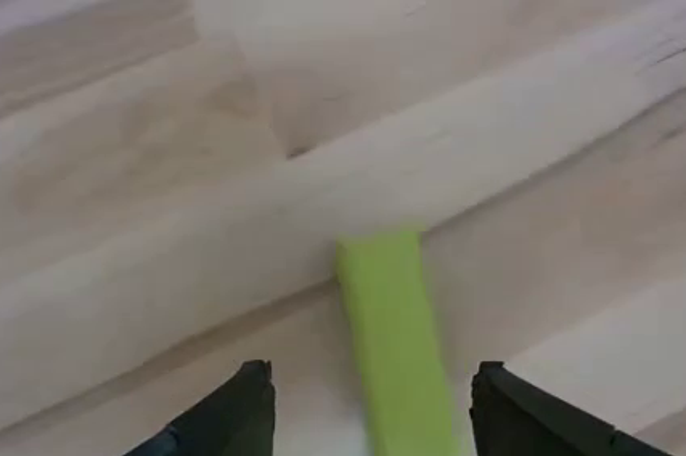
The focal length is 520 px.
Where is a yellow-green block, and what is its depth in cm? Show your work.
Location: (413, 431)
Opposite edges: (361, 369), (439, 353)
Apparent span = √((439 - 361)² + (369 - 353)²) = 80 px
Actual span ≈ 2.4 cm
Distance = focal length × actual span / apparent span = 520 × 2.4 / 80 = 15.6 cm
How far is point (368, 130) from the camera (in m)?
0.163
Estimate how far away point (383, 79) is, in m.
0.163
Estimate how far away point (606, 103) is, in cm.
17.3
